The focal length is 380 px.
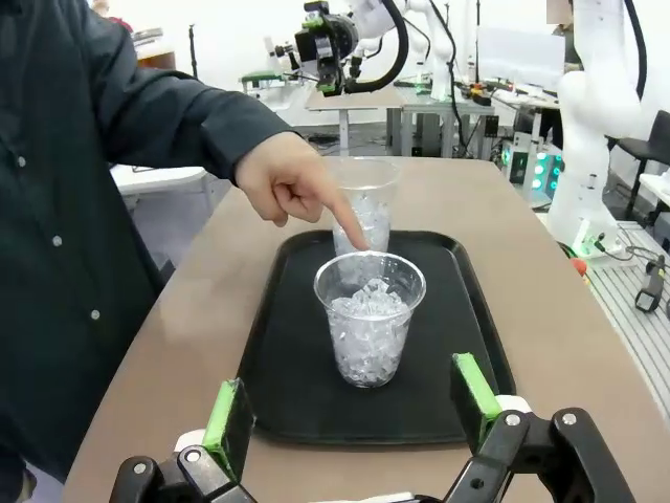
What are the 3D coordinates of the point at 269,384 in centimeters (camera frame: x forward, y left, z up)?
(35.5, 6.5, -12.4)

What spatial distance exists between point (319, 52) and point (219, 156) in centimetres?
25.7

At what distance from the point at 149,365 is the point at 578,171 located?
81.5 centimetres

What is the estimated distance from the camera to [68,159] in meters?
0.338

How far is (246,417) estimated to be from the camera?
0.129m

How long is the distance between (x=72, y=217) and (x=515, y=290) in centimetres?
54.3

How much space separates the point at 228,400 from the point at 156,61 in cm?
95.5

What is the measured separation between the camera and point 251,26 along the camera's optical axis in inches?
118.12

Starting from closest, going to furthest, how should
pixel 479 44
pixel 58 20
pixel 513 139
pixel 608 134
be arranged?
pixel 58 20, pixel 608 134, pixel 479 44, pixel 513 139

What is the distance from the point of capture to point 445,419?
0.311m

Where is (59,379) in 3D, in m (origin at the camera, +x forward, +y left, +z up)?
(0.313, 0.295, -0.130)

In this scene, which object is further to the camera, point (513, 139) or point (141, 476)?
point (513, 139)

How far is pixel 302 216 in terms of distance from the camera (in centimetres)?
39.8

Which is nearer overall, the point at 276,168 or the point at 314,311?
the point at 276,168

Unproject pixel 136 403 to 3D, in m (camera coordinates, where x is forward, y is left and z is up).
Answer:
(0.331, 0.204, -0.149)

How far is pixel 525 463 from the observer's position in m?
0.089

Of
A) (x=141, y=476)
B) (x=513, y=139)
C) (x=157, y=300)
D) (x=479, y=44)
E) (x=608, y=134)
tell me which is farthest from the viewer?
(x=513, y=139)

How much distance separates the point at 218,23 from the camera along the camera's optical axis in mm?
2992

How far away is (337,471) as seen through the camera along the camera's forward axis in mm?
278

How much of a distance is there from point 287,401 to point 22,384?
0.279 meters

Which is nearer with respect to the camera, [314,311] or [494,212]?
[314,311]

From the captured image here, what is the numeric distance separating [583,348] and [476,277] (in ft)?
0.569

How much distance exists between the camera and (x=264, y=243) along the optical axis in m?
0.570
